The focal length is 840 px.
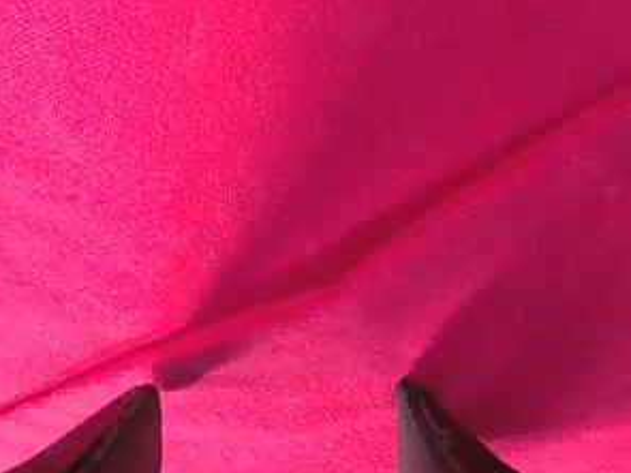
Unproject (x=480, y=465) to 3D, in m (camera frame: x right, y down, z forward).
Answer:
(0.020, 0.028, 0.102)

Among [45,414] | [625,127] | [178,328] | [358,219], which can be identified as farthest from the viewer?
[45,414]

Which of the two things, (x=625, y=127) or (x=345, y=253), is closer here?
(x=625, y=127)

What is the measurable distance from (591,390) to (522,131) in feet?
0.162

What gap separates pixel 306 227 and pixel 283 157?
0.013 metres

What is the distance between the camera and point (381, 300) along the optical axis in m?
0.131

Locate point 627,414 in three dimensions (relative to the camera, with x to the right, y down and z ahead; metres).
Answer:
(0.051, 0.029, 0.135)

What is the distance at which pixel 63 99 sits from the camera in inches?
4.70

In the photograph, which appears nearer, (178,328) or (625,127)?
(625,127)

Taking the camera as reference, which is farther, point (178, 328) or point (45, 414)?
point (45, 414)

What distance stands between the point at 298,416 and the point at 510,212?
6.4 centimetres

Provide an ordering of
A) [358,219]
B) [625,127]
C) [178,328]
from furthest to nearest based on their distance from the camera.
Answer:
1. [178,328]
2. [358,219]
3. [625,127]

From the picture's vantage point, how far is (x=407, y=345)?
0.137 metres

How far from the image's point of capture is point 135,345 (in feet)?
0.508

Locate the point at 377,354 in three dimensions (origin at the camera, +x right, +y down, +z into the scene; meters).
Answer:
(0.010, 0.020, 0.140)

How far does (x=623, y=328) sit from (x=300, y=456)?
0.072 metres

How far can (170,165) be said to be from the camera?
12.3cm

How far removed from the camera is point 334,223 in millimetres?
123

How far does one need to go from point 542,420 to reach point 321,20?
0.078m

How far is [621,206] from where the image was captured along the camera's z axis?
0.110 m

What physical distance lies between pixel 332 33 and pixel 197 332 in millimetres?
65

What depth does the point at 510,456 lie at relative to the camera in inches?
5.84

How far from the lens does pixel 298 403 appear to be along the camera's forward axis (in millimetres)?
155
